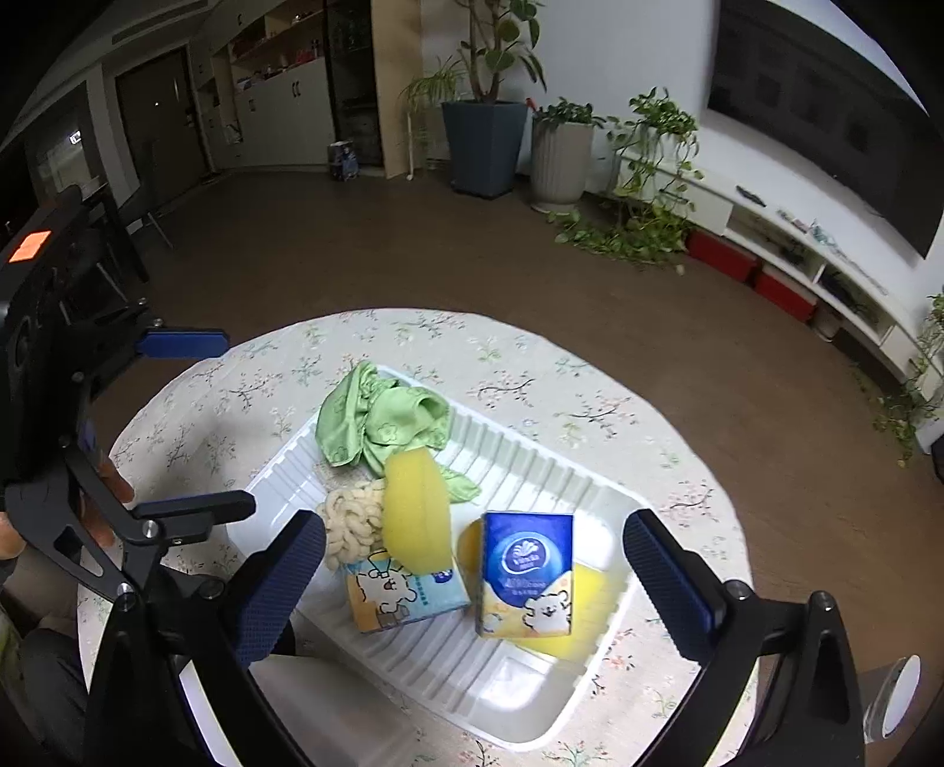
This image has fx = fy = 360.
Question: Scanned at equal distance, which of the egg sponge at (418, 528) or the grey cylindrical bin at (559, 147) would fill fewer pixels of a time-of-flight sensor's image?
Answer: the egg sponge

Question: For the sentence 'the egg sponge is ___ than the grey cylindrical bin at (559, 147)', which word would give a wrong statement, bigger or smaller?
Answer: bigger

